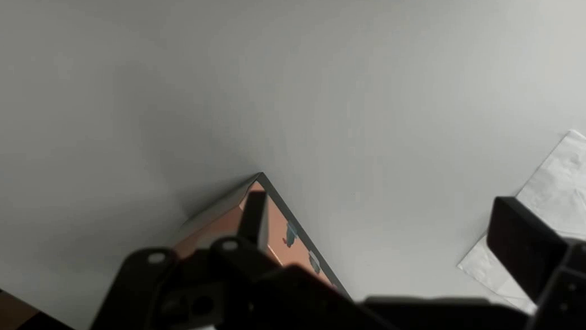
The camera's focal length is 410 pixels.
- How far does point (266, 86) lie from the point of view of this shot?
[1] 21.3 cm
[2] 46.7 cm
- 2
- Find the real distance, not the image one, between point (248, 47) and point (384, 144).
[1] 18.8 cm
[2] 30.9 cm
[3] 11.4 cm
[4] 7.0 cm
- 1
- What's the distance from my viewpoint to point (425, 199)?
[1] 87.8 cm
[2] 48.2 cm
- 2
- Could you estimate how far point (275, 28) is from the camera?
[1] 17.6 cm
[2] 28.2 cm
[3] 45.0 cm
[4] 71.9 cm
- 3
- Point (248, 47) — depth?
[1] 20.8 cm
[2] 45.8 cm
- 2
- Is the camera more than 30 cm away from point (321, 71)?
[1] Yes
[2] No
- 1
